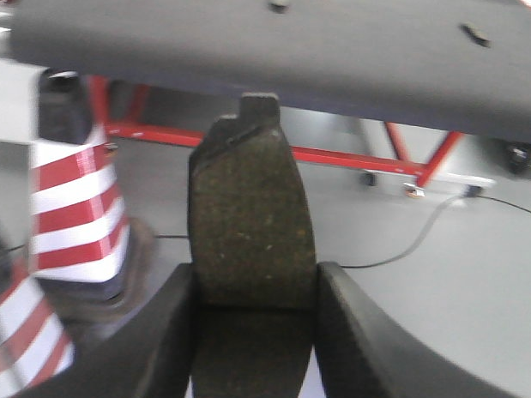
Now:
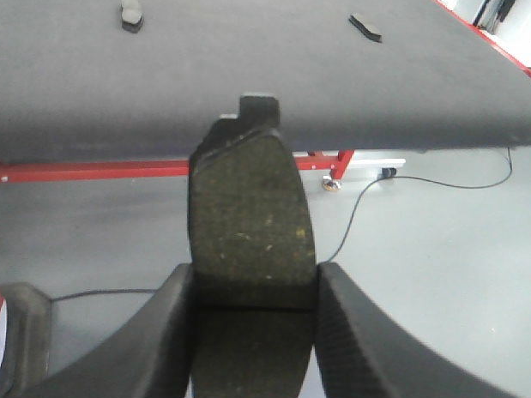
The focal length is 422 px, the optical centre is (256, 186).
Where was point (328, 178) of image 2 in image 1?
[410, 185]
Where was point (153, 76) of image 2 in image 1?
[291, 45]
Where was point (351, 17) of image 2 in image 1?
[463, 24]
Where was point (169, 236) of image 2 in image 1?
hidden
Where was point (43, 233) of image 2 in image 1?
[156, 183]
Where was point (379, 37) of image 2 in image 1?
[486, 42]
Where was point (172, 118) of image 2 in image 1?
[301, 77]
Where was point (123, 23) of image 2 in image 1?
[272, 5]
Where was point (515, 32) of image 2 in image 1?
out of view
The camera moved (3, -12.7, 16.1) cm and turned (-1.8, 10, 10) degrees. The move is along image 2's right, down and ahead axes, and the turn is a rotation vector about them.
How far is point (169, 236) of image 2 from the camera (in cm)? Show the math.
In image 1: hidden, so can't triangulate
Depth by eye ~ 150.8 cm
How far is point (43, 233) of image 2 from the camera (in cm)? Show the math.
In image 1: (156, 183)
Lens distortion: small
Without the rotation = (156, 183) rotated by (1.8, -10, -10) degrees = (74, 194)
Parallax in y = 194 - 233 = -39 px
Pixels from centre = 194 - 186 = 8 px
Depth = (focal length * move down - pixels from centre * move ahead) / parallax = (422 * (-12.7) - 8 * 16.1) / (-39) = (-5359.4 - 128.8) / (-39) = -5488.2 / (-39) = 140.7 cm
